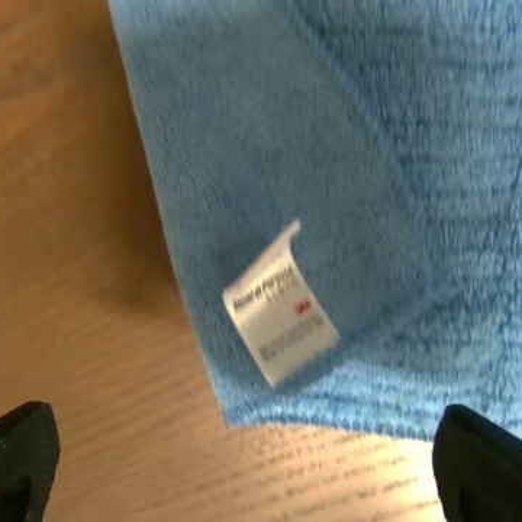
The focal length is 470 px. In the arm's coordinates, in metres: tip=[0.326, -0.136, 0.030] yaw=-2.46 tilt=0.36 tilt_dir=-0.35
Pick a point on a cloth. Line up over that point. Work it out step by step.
Cloth: at (467, 132)
Where the gripper would land: (255, 383)
Gap right in the picture ≈ 0.050 m
Gap up in the picture ≈ 0.063 m
Picture right, in the arm's axes = (cos(yaw), sin(yaw)) = (cos(-2.46), sin(-2.46)) = (-0.777, -0.630)
Picture up, in the arm's axes = (-sin(yaw), cos(yaw)) = (0.630, -0.777)
Move = gap right × picture right + gap up × picture up = 0.050 × (-0.777, -0.630) + 0.063 × (0.630, -0.777) = (0.001, -0.080) m
Goal = tip + move = (0.326, -0.136) + (0.001, -0.080) = (0.327, -0.216) m
Length of the move = √(0.001² + (-0.080)²) = 0.080 m
Lined up before moving (within 0.02 m)? 0.080 ≥ 0.02, so no
